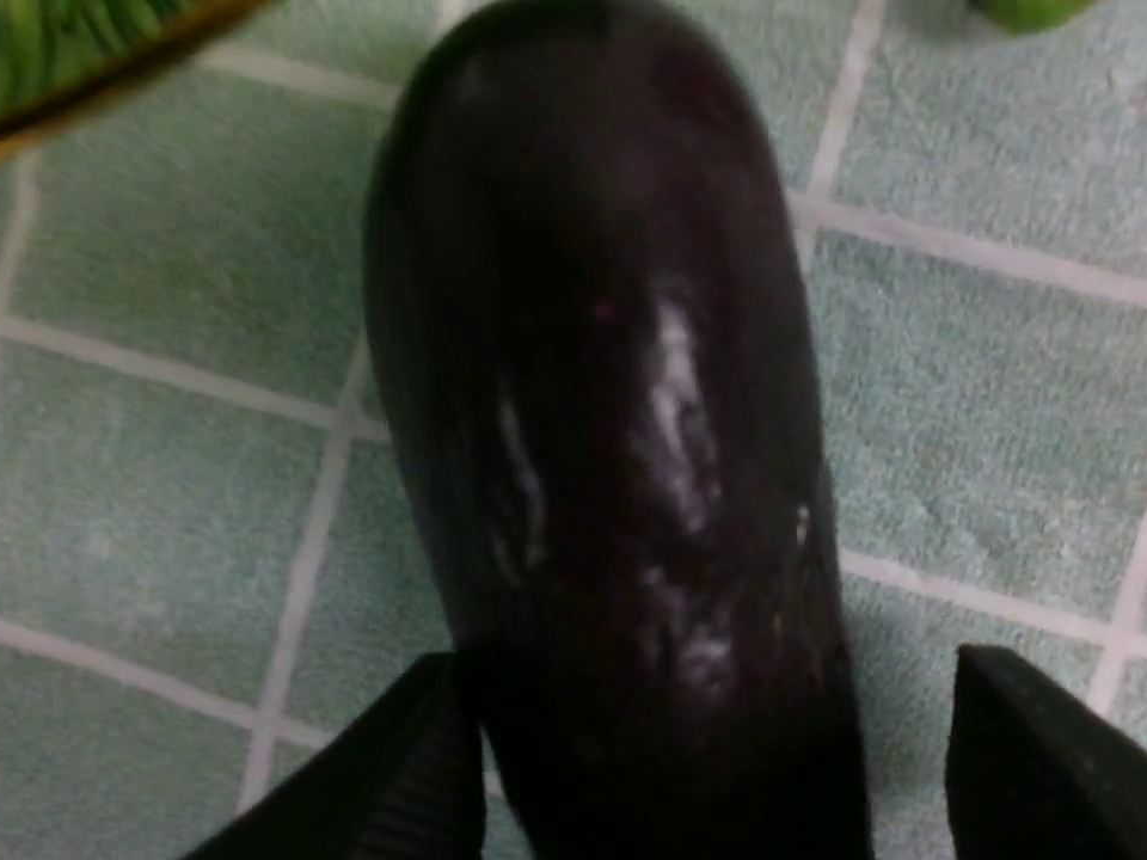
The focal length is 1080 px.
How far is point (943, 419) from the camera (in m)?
0.131
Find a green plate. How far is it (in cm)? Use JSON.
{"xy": [8, 67], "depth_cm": 13.4}
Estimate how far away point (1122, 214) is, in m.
0.127
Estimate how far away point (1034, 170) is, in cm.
12.8
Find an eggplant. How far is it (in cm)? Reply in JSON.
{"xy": [592, 330], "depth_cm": 9.4}
